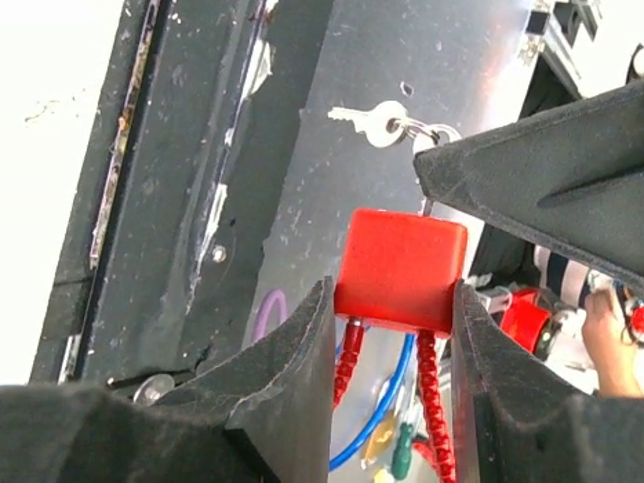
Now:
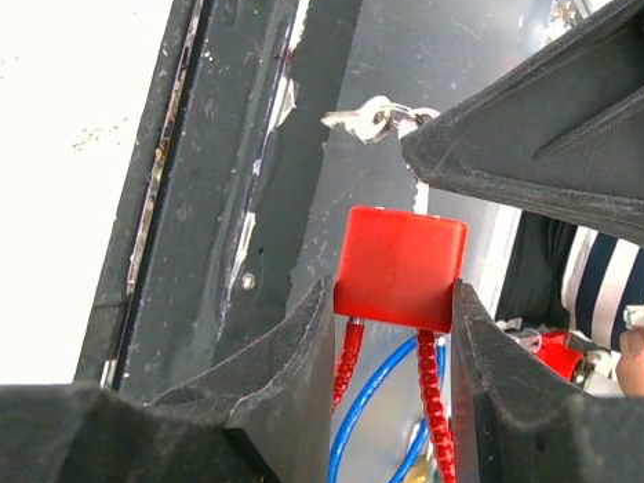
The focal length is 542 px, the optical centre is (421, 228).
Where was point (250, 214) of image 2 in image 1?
[221, 186]
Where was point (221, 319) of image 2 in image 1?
[190, 292]
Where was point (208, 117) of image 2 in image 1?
[177, 85]
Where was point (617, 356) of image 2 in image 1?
[583, 316]
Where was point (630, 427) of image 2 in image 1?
on the gripper
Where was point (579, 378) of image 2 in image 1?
[546, 336]
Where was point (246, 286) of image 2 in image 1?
[216, 259]
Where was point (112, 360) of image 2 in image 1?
[76, 336]
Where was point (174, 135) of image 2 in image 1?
[139, 105]
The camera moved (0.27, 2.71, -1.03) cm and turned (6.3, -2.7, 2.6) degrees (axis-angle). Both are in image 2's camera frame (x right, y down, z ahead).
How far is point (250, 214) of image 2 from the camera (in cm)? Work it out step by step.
In image 1: (221, 186)
Lens distortion: small
Corrected for the turn = (221, 186) rotated by (-6.3, 2.7, -2.6) degrees = (250, 254)
Shift in y = 254 - 214 = 40 px
Pixels from centre = 254 - 228 = 26 px
Depth = (focal length * move down - pixels from centre * move ahead) / shift = (542 * 2.71 - 26 * (-1.03)) / 40 = (1468.82 - (-26.78)) / 40 = 1495.6 / 40 = 37.4 cm
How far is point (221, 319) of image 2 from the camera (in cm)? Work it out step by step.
In image 1: (190, 292)
Lens distortion: small
Corrected for the turn = (190, 292) rotated by (-6.3, 2.7, -2.6) degrees = (220, 362)
Shift in y = 362 - 319 = 43 px
Pixels from centre = 362 - 228 = 134 px
Depth = (focal length * move down - pixels from centre * move ahead) / shift = (542 * 2.71 - 134 * (-1.03)) / 43 = (1468.82 - (-138.02)) / 43 = 1606.84 / 43 = 37.4 cm
